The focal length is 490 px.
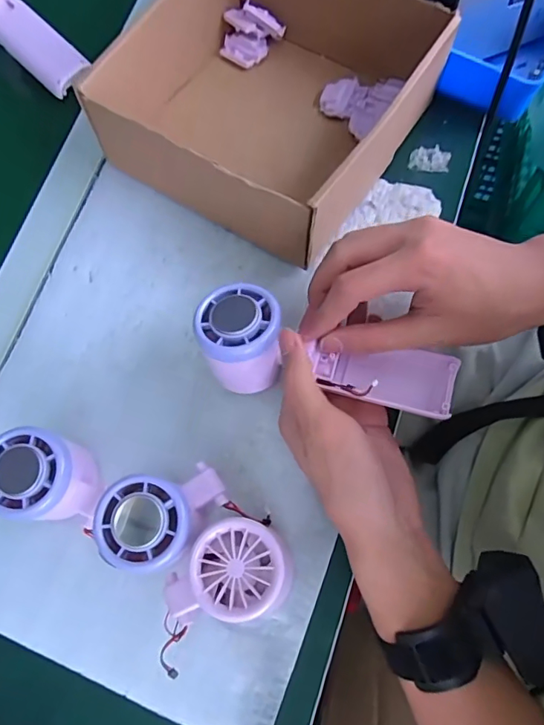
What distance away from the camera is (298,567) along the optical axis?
0.31m

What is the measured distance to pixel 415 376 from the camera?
31.3 centimetres

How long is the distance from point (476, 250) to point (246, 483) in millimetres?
201

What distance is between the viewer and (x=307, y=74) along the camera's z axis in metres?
0.45

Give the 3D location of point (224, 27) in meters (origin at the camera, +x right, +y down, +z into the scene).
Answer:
(-0.043, -0.292, 0.454)

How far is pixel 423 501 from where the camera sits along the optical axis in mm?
453

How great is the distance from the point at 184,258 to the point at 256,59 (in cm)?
20.0

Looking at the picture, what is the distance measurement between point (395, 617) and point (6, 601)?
0.818 feet

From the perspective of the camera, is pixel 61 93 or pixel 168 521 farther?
pixel 61 93

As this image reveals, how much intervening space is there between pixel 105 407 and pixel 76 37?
116.2 centimetres

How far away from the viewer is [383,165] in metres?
0.41

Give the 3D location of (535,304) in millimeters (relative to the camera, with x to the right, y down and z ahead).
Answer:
(152, -33, 291)

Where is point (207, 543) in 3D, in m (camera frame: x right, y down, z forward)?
(-0.036, 0.102, 0.266)

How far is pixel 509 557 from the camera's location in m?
0.27

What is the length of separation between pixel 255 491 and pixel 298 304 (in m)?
0.14

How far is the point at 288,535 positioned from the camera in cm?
31.4

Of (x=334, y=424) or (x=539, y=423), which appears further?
(x=539, y=423)

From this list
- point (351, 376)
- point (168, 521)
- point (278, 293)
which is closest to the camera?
point (168, 521)

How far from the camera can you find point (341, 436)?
274mm

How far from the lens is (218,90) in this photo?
0.45 meters

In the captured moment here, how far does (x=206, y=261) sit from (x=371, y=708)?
1.318ft

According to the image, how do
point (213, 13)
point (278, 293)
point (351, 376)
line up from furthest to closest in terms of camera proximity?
1. point (213, 13)
2. point (278, 293)
3. point (351, 376)
